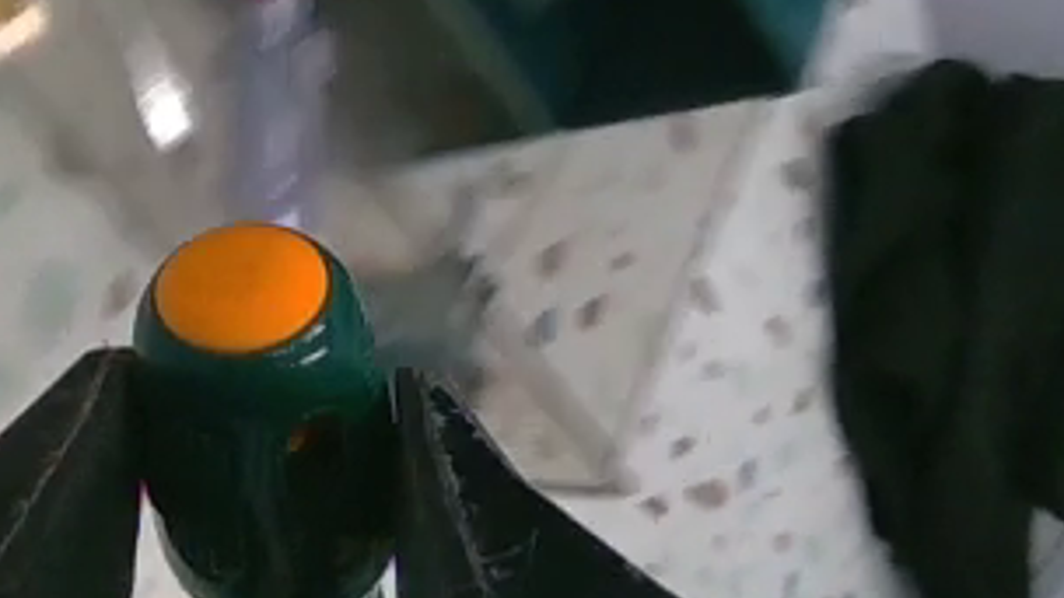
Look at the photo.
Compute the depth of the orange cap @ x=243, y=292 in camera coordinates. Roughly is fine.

The camera is 14 centimetres from the orange cap @ x=243, y=292.

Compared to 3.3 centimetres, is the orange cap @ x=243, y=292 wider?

nope

